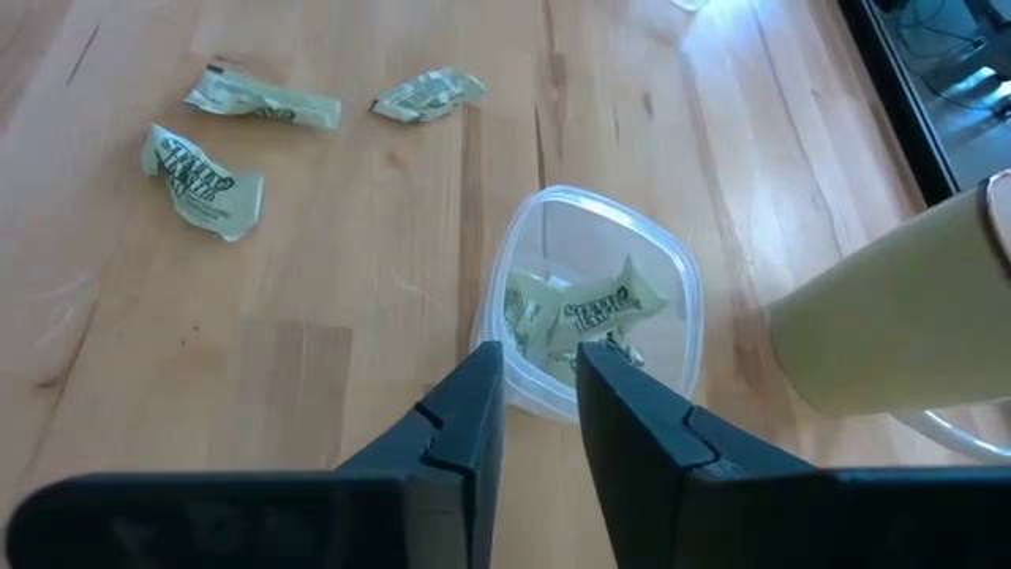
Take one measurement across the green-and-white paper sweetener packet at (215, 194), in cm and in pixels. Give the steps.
Actual size ≈ 4.9 cm
Edges: (142, 159), (259, 215)
Size in the image = sqrt((259 - 142)^2 + (215 - 159)^2) = 130 px
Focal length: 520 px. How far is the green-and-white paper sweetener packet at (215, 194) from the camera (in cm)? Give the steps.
Depth = focal length * actual size / size in the image = 520 * 4.9 / 130 = 19.6 cm
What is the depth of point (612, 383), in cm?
8.8
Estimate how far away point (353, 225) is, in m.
0.23
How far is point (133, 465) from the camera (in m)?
0.17
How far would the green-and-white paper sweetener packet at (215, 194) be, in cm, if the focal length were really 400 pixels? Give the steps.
Depth = focal length * actual size / size in the image = 400 * 4.9 / 130 = 15.1 cm
